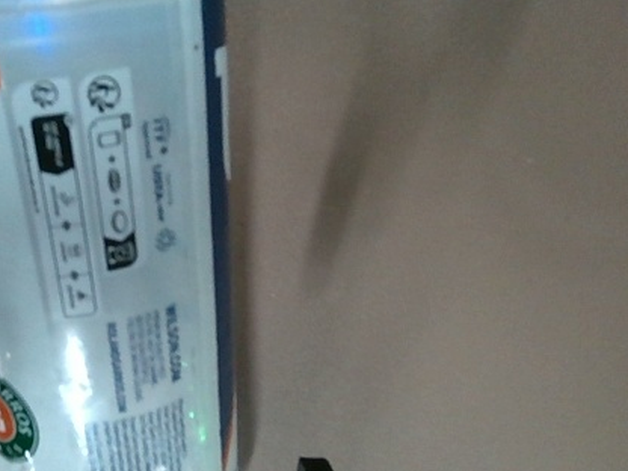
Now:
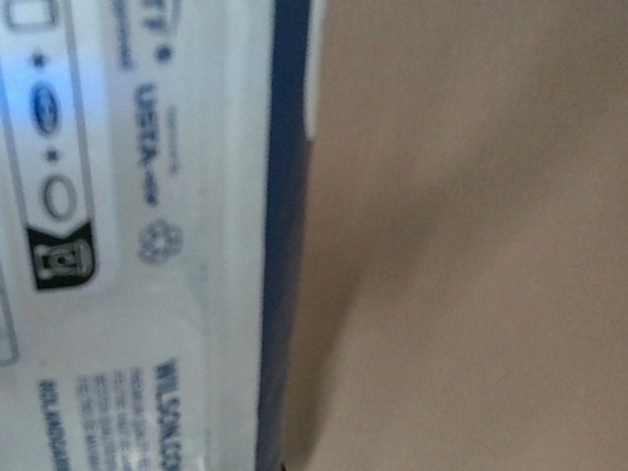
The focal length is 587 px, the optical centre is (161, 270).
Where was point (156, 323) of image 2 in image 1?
moved
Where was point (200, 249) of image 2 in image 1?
moved
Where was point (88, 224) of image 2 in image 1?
moved
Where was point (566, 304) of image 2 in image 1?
[525, 14]
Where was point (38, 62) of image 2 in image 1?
moved
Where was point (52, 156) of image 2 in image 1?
moved
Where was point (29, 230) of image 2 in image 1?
moved
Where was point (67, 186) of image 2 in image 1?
moved
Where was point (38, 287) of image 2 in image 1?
moved
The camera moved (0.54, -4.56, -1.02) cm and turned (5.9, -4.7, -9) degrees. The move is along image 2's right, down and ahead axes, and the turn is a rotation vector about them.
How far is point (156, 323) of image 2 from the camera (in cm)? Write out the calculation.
In image 1: it moved, so can't triangulate
Estimated depth ≈ 6.9 cm
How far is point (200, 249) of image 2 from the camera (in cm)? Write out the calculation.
In image 1: it moved, so can't triangulate
Estimated depth ≈ 6.7 cm
